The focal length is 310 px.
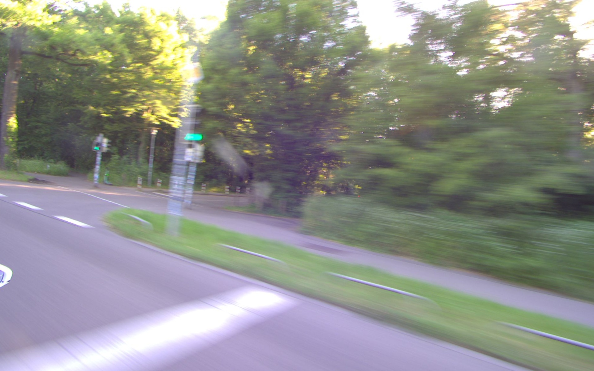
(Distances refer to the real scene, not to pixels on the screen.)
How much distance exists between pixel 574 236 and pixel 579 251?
1.21 ft

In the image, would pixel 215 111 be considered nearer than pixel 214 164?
Yes

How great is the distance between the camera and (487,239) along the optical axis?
7.71m

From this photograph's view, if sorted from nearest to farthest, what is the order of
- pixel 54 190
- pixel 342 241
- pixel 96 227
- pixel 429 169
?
pixel 96 227
pixel 429 169
pixel 342 241
pixel 54 190

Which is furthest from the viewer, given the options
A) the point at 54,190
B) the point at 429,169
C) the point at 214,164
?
the point at 214,164

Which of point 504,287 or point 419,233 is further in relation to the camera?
point 419,233

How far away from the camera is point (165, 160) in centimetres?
3887

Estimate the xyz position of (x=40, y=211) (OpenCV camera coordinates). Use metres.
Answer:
(-7.55, 0.50, 8.95)

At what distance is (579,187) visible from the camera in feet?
27.0

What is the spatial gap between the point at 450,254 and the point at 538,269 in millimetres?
1788

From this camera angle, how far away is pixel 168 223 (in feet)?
29.2

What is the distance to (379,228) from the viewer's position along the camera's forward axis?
915 cm

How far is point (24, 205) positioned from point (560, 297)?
47.1 ft

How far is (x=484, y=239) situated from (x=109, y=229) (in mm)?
9667

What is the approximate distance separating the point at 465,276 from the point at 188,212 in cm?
1074

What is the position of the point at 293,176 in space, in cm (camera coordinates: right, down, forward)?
(-26, -89, 1652)

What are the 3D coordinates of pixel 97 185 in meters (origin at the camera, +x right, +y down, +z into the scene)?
(-13.06, -0.50, 19.89)

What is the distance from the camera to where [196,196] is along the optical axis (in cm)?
2289

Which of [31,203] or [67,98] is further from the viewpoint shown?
[67,98]

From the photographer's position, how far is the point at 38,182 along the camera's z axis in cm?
1828

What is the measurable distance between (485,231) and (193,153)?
12189 millimetres

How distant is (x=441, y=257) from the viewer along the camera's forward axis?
8177mm

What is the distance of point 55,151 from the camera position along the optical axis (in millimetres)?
39562
